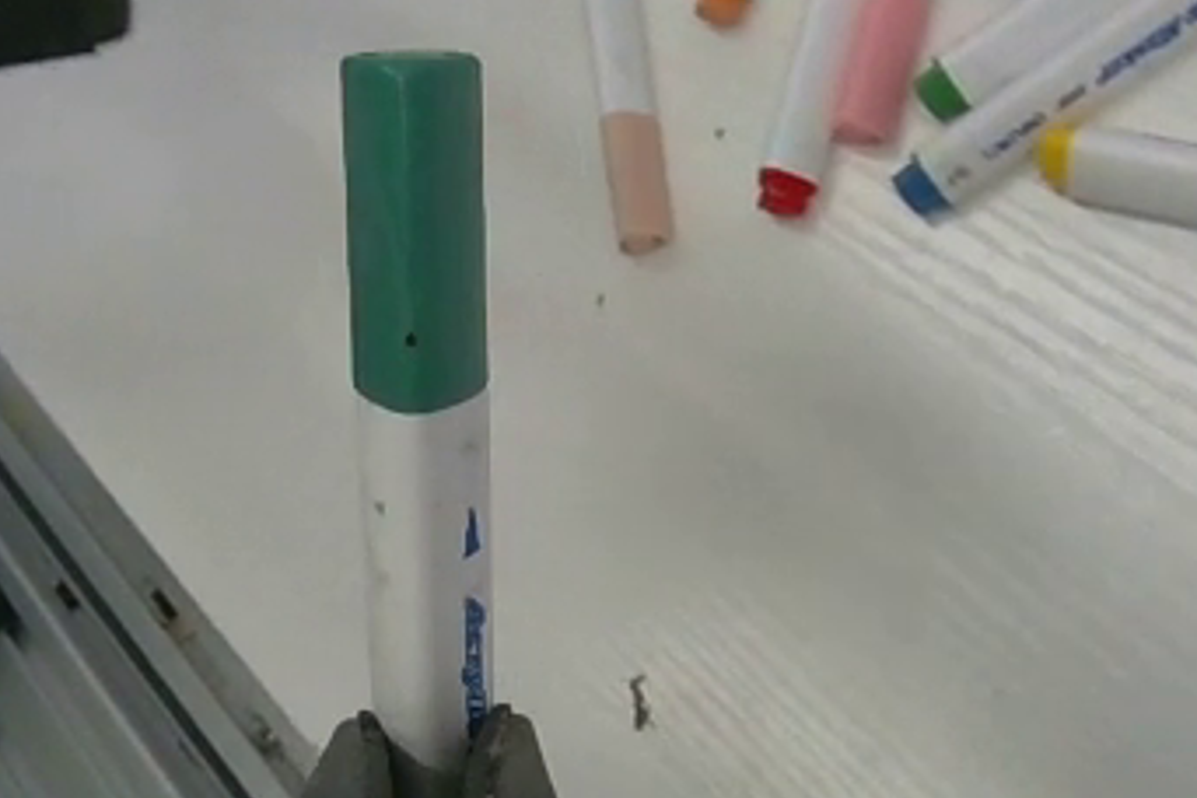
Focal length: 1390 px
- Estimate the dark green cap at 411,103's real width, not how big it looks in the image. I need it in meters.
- 0.012 m
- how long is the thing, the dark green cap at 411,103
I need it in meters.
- 0.030 m
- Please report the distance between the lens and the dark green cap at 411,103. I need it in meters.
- 0.114 m
